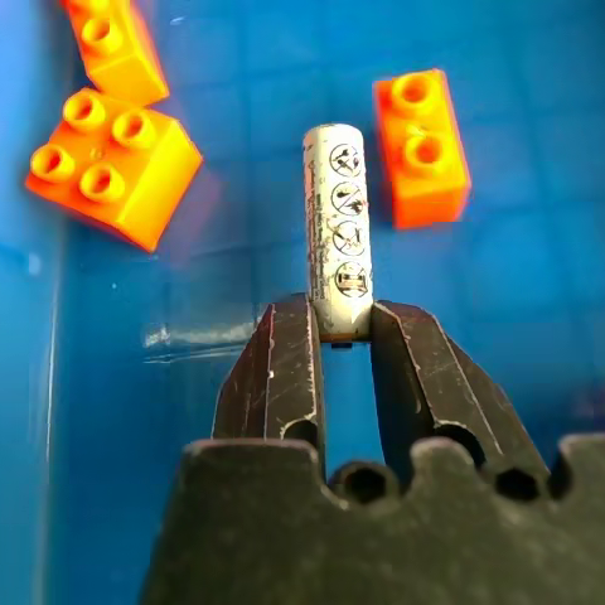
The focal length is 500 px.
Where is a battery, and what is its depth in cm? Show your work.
Pixel: (338, 223)
Endpoints: (306, 234), (368, 231)
Apparent span = √((368 − 306)² + (234 − 231)²) = 62 px
Real span ≈ 1.4 cm
Depth = focal length × real span ÷ apparent span = 500 × 1.4 ÷ 62 = 11.3 cm
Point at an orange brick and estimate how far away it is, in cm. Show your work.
Pixel: (119, 163)
Endpoints: (55, 129), (181, 197)
Apparent span = √((181 − 55)² + (197 − 129)²) = 143 px
Real span ≈ 3.4 cm
Depth = focal length × real span ÷ apparent span = 500 × 3.4 ÷ 143 = 11.9 cm
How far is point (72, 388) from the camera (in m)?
0.118
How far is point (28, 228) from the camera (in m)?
0.122
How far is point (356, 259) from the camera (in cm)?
11.1
